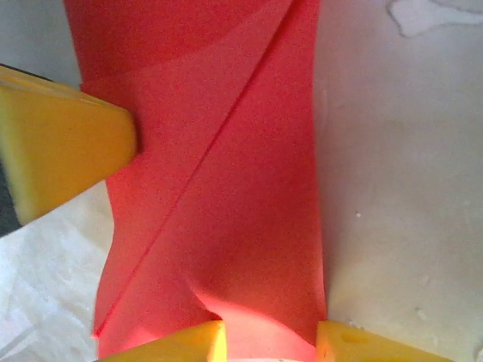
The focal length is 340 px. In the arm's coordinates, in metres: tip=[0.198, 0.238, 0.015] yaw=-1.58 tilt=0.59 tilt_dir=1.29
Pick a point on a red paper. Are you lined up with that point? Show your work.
Red paper: pixel (215, 202)
Where the gripper would land: (282, 326)
Gap right in the picture ≈ -0.022 m
Gap up in the picture ≈ 0.034 m
Picture right, in the arm's axes = (cos(yaw), sin(yaw)) = (cos(-1.58), sin(-1.58)) = (-0.009, -1.000)
Picture up, in the arm's axes = (-sin(yaw), cos(yaw)) = (1.000, -0.009)
Move = gap right * picture right + gap up * picture up = -0.022 * (-0.009, -1.000) + 0.034 * (1.000, -0.009) = (0.034, 0.022) m
Goal = tip + move = (0.198, 0.238) + (0.034, 0.022) = (0.232, 0.260) m
Length of the move = sqrt(0.034^2 + 0.022^2) = 0.040 m
Lined up (within 0.02 m)? 0.040 >= 0.02, so no
